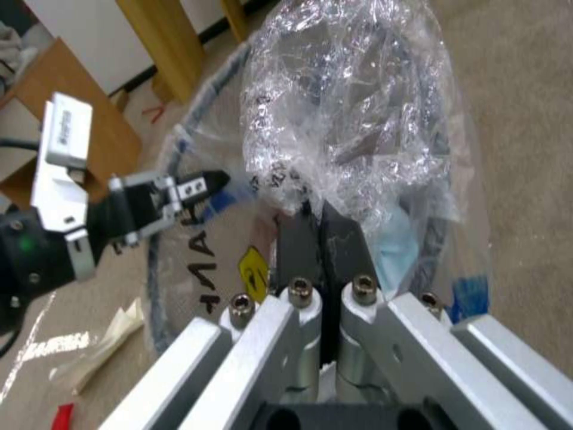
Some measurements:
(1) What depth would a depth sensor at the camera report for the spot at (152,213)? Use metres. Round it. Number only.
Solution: 0.23
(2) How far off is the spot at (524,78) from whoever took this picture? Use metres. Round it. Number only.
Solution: 0.61
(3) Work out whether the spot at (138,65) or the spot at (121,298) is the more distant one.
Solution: spot at (138,65)
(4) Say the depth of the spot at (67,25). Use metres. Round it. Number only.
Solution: 1.83
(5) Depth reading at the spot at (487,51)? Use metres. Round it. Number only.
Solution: 0.69
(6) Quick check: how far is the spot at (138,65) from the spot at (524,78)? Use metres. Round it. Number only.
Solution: 2.13
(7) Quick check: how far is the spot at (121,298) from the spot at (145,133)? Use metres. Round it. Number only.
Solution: 0.84
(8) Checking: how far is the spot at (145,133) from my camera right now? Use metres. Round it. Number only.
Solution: 1.56
